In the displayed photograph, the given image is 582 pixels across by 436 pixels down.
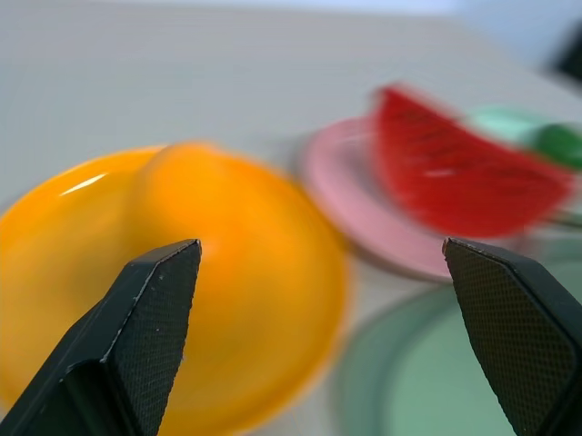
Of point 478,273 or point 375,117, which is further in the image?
point 375,117

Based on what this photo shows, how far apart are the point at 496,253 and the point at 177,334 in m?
0.076

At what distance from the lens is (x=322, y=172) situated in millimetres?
291

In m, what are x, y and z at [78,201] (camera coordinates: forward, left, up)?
(0.234, 0.142, 0.012)

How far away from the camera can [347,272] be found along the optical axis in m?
0.228

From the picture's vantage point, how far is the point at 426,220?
271 mm

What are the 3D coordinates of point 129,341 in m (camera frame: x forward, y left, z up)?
(0.062, 0.029, -0.022)

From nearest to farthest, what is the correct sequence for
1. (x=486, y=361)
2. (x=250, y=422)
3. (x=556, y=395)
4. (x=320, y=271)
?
(x=556, y=395)
(x=486, y=361)
(x=250, y=422)
(x=320, y=271)

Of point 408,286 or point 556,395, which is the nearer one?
point 556,395

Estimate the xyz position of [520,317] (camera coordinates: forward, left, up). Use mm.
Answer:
(69, -44, -19)

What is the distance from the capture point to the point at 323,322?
0.201 metres

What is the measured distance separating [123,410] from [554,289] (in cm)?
8.2

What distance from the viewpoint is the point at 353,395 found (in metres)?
0.181

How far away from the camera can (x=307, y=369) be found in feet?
0.598

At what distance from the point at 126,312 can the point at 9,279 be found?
179 mm

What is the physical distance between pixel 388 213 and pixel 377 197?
1.7 centimetres

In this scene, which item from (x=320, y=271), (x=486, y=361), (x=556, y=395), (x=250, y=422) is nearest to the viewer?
(x=556, y=395)

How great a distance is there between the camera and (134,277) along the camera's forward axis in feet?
0.233

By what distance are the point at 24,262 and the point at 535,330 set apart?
0.782 feet

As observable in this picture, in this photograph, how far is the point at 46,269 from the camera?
199 mm

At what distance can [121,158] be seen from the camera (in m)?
0.248
